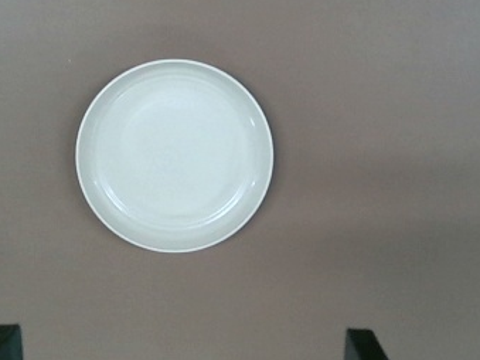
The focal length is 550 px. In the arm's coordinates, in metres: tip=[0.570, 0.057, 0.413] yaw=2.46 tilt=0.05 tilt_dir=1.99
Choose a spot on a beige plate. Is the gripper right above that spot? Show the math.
Beige plate: pixel (174, 155)
Going straight down, the gripper lands at: (192, 144)
Gap right in the picture ~ -0.018 m
Gap up in the picture ~ -0.011 m
Picture right, in the arm's axes = (cos(yaw), sin(yaw)) = (cos(2.46), sin(2.46)) = (-0.777, 0.630)
Picture up, in the arm's axes = (-sin(yaw), cos(yaw)) = (-0.630, -0.777)
Move = gap right * picture right + gap up * picture up = -0.018 * (-0.777, 0.630) + (-0.011) * (-0.630, -0.777) = (0.021, -0.003) m
Target = tip + move = (0.570, 0.057) + (0.021, -0.003) = (0.591, 0.054) m
Distance to move = sqrt(0.021**2 + (-0.003)**2) = 0.021 m
Lined up (within 0.02 m)? 0.021 >= 0.02, so no
